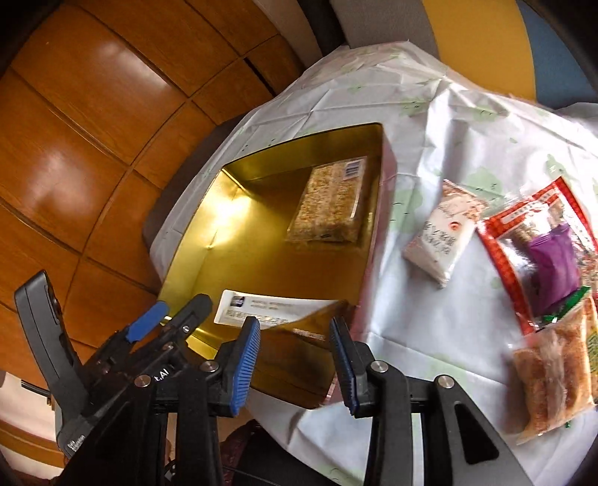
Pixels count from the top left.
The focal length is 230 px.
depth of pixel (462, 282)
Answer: Around 0.151 m.
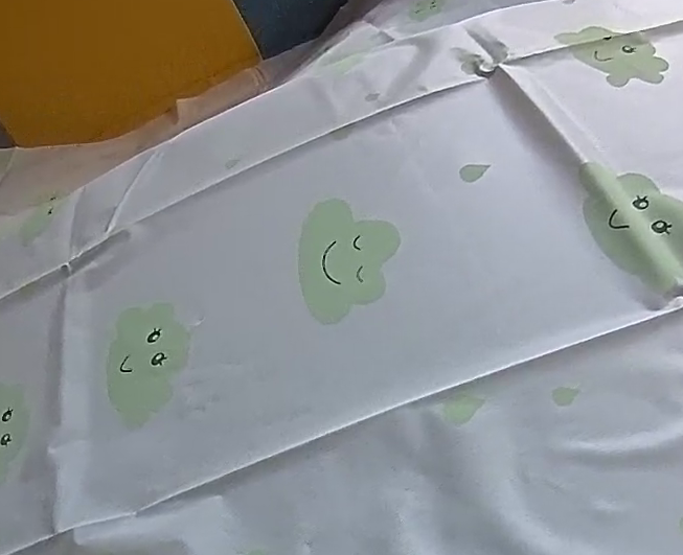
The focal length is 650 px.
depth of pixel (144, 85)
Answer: Around 0.860 m.
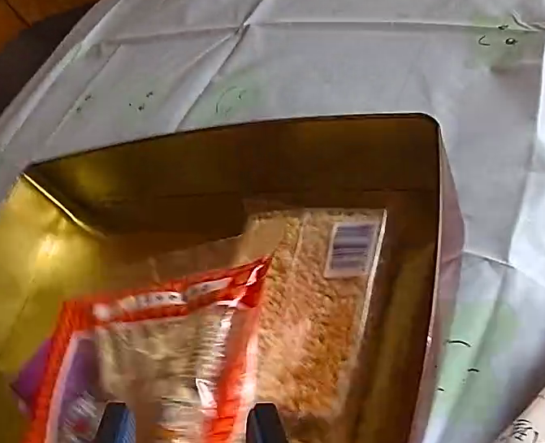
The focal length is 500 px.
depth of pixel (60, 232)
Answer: Around 0.345 m.
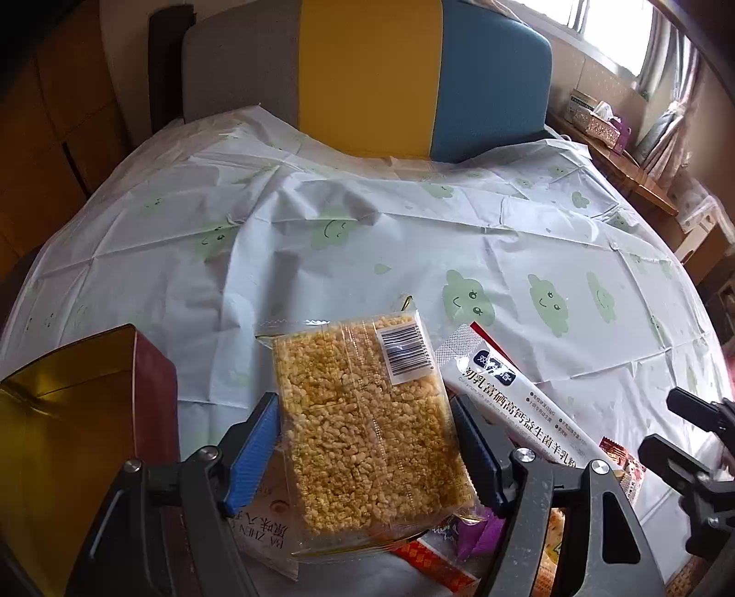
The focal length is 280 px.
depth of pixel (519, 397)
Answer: Around 0.147 m.
